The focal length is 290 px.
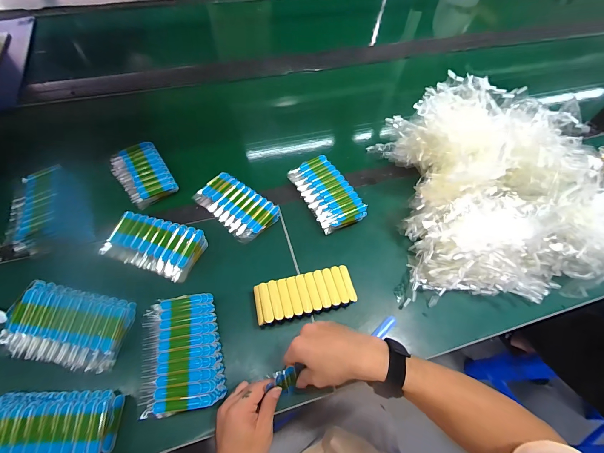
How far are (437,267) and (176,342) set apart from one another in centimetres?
43.8

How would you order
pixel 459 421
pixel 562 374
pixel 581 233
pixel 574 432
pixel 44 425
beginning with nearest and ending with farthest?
1. pixel 459 421
2. pixel 44 425
3. pixel 581 233
4. pixel 562 374
5. pixel 574 432

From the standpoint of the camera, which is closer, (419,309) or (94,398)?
(94,398)

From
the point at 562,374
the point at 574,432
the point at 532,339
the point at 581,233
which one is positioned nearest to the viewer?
the point at 581,233

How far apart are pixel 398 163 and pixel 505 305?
0.34m

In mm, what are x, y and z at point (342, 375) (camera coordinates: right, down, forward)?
(48, 178, 349)

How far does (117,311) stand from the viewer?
1.438 ft

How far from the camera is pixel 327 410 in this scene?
635mm

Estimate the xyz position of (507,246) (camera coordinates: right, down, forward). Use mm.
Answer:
(319, 31, 451)

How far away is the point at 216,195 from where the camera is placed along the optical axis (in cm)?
57.1

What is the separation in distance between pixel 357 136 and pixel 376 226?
1.58 meters

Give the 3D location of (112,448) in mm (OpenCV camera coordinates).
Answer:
(-249, 292, 383)

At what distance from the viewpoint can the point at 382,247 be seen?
21.95 inches

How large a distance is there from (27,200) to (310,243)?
0.52 m

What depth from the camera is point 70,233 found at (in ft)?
1.84

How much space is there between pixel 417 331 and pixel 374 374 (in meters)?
0.18

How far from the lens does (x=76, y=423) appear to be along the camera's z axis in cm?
36.3

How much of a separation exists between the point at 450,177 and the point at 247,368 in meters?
0.42

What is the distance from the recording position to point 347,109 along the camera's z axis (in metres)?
2.06

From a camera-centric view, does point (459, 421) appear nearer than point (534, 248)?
Yes

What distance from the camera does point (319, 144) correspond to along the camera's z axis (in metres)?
2.33

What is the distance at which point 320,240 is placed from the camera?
0.56m

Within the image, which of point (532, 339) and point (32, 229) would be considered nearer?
point (32, 229)
